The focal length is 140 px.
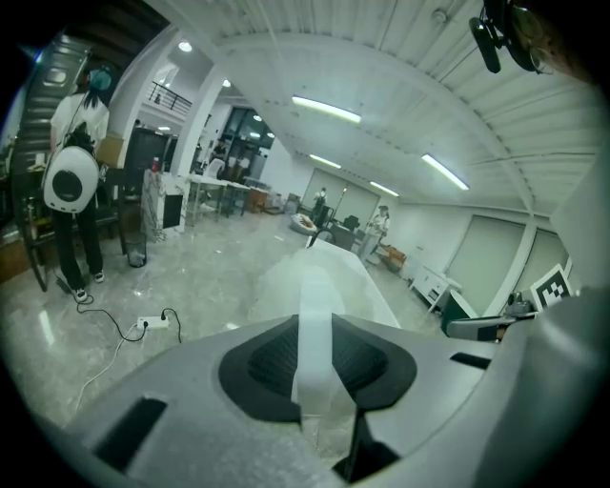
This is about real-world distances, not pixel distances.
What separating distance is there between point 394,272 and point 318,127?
486.1 cm

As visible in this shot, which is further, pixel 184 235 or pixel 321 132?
pixel 321 132

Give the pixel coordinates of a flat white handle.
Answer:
[314,328]

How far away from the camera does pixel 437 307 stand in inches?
102.16

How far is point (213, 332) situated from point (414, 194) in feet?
20.735

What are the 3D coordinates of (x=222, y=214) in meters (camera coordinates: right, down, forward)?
(-2.070, -0.741, 3.082)

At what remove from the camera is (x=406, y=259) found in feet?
14.035

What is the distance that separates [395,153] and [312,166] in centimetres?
341.9

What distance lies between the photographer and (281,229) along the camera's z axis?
12.656 ft

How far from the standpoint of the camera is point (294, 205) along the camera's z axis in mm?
5915

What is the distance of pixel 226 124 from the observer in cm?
524.6

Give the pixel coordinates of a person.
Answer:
(92, 116)

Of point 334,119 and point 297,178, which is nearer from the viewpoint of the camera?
point 334,119

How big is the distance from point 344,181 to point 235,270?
5.375 m

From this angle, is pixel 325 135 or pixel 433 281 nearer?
pixel 433 281

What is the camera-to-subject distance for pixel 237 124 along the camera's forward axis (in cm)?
524.5

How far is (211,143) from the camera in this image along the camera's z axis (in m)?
5.585

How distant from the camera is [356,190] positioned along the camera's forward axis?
5.541 meters

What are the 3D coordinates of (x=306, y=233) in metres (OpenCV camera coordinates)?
(-0.112, -0.366, 4.308)
